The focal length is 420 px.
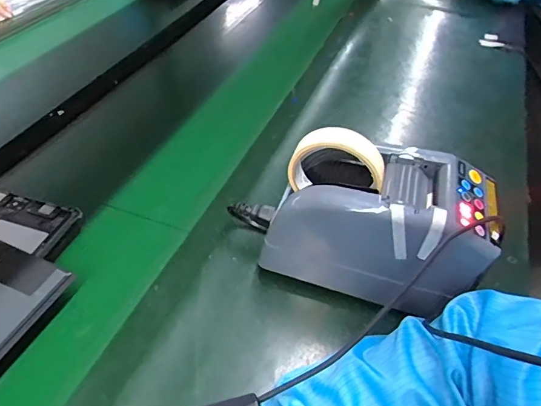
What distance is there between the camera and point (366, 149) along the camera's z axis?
0.391 meters

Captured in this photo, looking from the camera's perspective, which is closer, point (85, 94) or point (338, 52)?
point (85, 94)

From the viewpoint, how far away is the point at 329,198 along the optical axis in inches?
15.40

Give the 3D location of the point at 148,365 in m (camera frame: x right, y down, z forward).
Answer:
(-0.116, 0.154, 0.394)

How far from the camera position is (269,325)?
0.437 meters

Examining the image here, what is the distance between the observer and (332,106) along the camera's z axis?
69.9 centimetres

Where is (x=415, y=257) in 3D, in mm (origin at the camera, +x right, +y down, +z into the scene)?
(134, 51, 386)

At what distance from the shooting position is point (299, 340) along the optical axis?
0.428 metres

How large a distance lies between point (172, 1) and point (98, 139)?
1.894 feet

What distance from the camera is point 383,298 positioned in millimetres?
434

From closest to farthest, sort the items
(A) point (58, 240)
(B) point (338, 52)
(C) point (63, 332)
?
(C) point (63, 332) → (A) point (58, 240) → (B) point (338, 52)

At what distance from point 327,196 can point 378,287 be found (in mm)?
114

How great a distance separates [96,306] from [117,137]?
0.401 m

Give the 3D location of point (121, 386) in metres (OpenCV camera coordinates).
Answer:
(-0.136, 0.168, 0.380)

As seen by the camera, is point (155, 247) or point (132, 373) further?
point (155, 247)

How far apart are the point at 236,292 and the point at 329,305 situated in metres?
0.102

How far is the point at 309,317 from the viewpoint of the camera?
17.62 inches

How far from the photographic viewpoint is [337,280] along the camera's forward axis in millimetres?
440

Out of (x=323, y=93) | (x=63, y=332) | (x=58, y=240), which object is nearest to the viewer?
(x=63, y=332)

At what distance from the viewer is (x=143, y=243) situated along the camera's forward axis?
0.512m

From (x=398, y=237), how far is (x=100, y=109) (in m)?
0.589

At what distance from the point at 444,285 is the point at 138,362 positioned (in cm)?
30.0

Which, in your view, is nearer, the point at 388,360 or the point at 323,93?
the point at 388,360
